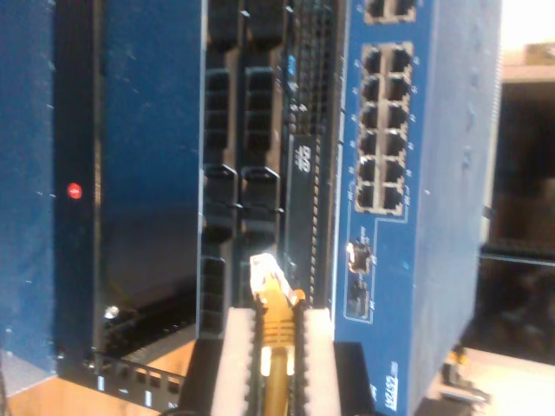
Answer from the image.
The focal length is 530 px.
[INFO] the point at (97, 398) depth: 16.7 in
[INFO] the point at (373, 167) depth (from camera): 11.0 in
[INFO] the blue network switch @ (408, 172) camera depth: 10.6 in
[INFO] depth of the point at (519, 328): 98.2 in
